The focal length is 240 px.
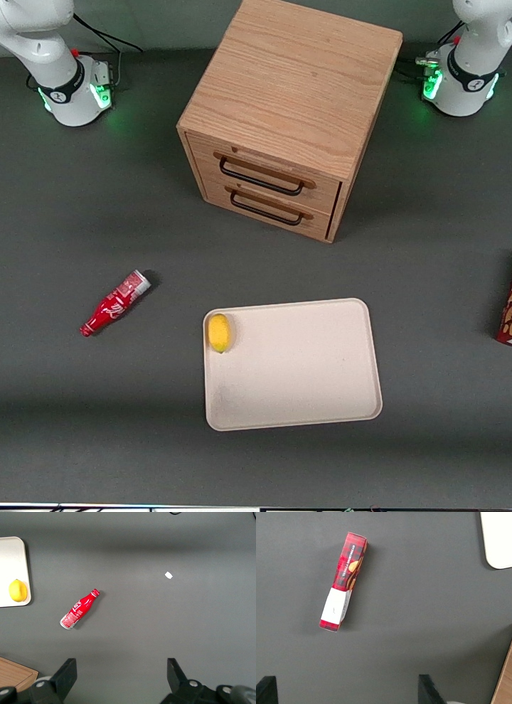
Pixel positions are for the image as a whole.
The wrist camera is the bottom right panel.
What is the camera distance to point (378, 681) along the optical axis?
0.645 meters

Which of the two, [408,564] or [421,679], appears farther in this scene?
[408,564]

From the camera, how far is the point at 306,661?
0.625 m

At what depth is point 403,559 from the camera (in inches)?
23.61

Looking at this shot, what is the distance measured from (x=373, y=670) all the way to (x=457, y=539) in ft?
1.288

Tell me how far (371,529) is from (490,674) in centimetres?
48.3

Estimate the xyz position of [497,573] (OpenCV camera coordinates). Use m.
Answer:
(0.280, -0.086, 0.619)

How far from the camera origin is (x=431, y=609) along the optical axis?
62.3 cm

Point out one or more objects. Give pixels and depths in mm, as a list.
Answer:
- red cookie box (343, 581): 519 mm

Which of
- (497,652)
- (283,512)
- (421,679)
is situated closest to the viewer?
(421,679)

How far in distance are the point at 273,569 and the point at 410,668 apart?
17.13 inches

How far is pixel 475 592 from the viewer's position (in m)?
0.624

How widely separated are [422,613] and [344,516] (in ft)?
1.017

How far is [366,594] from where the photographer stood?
0.607 metres

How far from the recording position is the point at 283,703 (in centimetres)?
64.1

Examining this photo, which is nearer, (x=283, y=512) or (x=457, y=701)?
(x=283, y=512)

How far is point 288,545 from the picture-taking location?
22.65 inches

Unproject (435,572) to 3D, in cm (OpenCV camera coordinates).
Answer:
(12.7, -8.9, 60.9)
